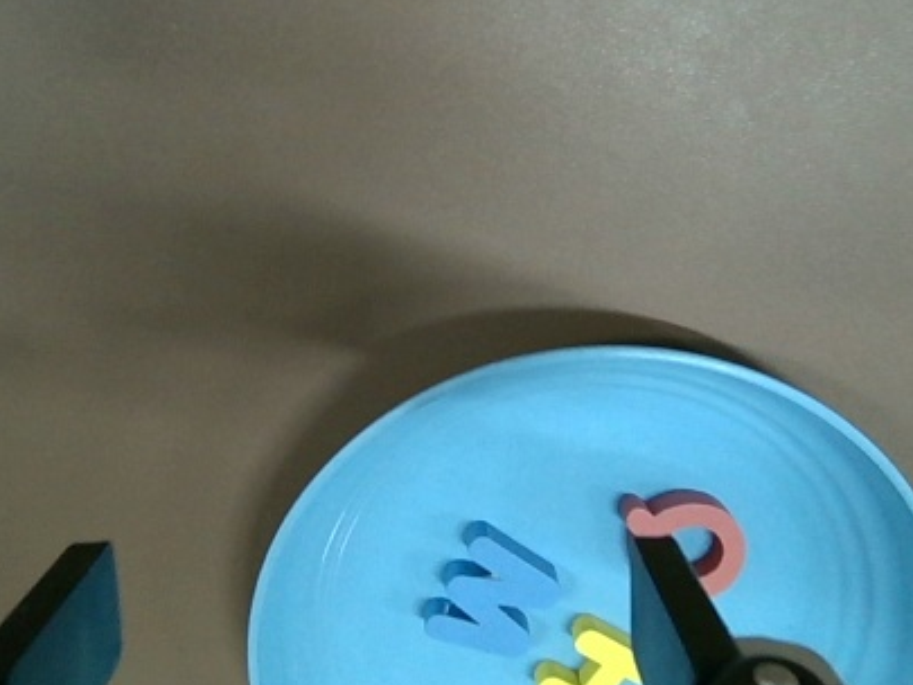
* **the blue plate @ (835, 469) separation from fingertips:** 14.4 cm.
